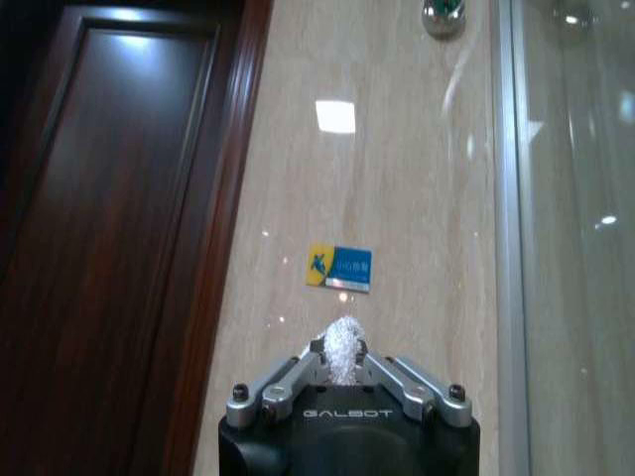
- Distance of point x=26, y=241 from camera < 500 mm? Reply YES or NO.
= NO.
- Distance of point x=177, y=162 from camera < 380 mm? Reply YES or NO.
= NO.
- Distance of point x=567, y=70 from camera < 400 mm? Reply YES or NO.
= NO.
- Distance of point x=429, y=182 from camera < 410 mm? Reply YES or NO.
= NO.
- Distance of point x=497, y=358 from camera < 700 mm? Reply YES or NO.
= YES.
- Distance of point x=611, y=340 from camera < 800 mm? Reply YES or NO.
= YES.
